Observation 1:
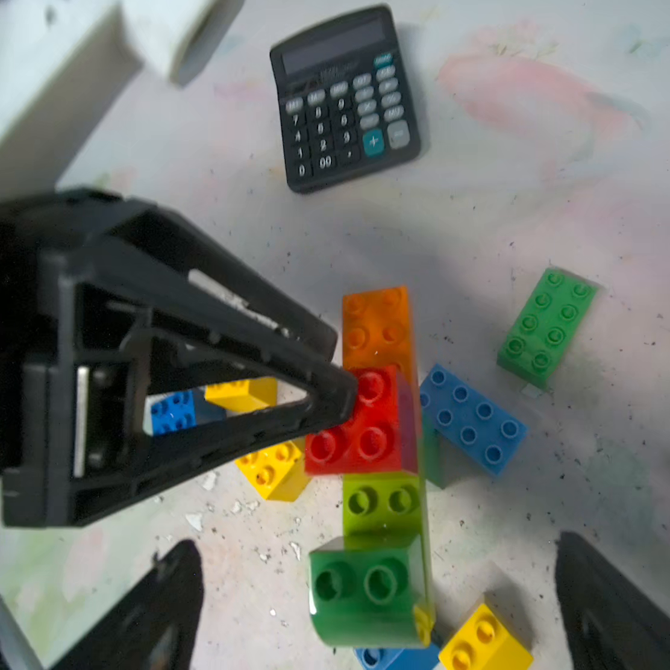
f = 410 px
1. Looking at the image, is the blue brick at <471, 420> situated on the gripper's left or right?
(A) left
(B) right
(B) right
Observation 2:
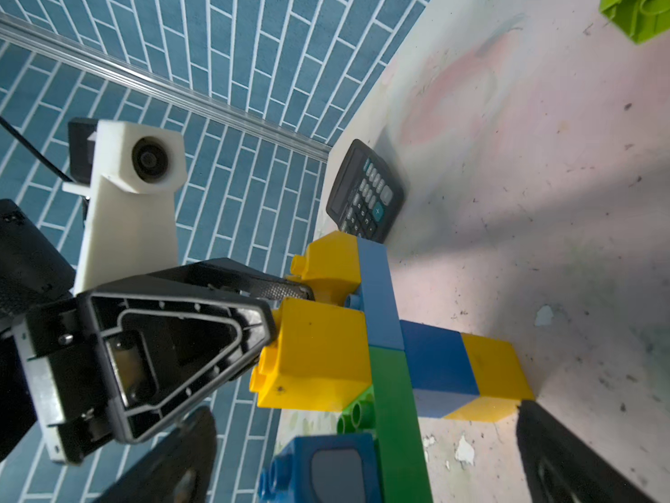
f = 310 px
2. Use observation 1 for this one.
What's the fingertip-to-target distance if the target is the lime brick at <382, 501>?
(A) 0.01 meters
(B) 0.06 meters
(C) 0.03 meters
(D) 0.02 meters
(B) 0.06 meters
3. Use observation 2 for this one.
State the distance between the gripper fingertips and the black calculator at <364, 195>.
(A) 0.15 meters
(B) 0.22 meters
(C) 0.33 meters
(C) 0.33 meters
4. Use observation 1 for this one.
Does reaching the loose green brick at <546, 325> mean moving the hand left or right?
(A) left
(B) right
(B) right
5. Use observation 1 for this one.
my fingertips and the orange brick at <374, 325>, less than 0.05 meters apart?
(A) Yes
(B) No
(B) No
